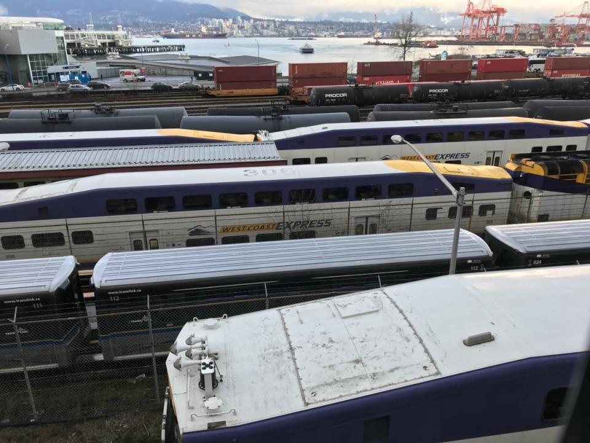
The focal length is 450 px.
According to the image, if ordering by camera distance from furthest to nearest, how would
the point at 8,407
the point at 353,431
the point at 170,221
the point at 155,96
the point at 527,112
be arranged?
the point at 155,96
the point at 527,112
the point at 170,221
the point at 8,407
the point at 353,431

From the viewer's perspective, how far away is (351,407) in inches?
254

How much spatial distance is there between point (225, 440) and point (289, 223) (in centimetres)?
1141

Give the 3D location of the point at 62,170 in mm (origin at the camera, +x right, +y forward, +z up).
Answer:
(-10266, 20016, 2271)

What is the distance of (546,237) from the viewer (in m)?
13.8

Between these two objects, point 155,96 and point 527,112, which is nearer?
point 527,112

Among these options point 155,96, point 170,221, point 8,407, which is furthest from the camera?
point 155,96

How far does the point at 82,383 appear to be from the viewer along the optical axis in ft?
38.1

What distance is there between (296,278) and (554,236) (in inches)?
320

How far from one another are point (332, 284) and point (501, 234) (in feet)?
19.0

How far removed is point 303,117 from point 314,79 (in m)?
28.6

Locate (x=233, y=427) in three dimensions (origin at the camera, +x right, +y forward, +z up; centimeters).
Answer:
(-87, 641, -292)

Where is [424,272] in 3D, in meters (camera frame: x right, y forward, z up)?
(3.63, 12.62, -1.43)

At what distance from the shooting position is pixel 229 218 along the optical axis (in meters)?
16.9

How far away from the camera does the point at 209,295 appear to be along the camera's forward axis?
1179 centimetres

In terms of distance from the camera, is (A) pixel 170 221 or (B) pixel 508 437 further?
(A) pixel 170 221

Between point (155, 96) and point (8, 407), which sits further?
point (155, 96)

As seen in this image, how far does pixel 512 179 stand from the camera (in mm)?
20109

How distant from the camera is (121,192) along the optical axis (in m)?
16.2

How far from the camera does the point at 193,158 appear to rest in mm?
20906

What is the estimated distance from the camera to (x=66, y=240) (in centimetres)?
1612

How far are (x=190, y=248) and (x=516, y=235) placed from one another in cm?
994

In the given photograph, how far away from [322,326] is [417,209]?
458 inches
